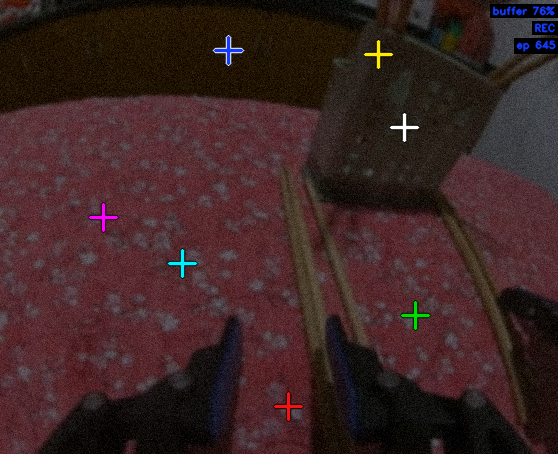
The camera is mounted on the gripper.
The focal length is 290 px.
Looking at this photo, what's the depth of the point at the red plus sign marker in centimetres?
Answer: 12.3 centimetres.
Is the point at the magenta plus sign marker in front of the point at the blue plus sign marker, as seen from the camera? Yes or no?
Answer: Yes.
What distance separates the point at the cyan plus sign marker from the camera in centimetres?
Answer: 17.1 centimetres.
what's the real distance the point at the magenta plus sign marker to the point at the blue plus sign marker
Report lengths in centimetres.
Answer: 122.0 centimetres.
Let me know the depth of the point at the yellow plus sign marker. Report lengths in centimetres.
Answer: 15.1 centimetres.
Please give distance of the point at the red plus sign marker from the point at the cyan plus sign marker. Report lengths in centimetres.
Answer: 10.2 centimetres.
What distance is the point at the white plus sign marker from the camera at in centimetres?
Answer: 19.6 centimetres.
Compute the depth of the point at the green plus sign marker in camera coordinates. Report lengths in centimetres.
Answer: 17.6 centimetres.
